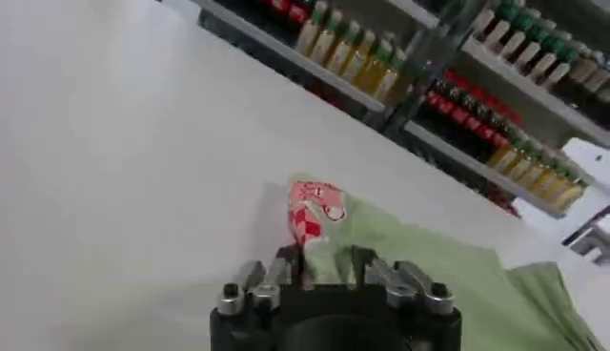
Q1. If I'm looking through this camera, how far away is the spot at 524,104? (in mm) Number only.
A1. 1245

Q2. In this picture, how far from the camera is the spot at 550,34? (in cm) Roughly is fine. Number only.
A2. 106

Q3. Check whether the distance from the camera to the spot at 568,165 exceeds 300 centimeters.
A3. No.

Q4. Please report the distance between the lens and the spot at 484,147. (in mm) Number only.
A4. 1209

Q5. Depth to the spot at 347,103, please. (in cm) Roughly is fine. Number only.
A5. 128

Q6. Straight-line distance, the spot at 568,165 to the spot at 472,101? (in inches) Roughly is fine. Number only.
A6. 19

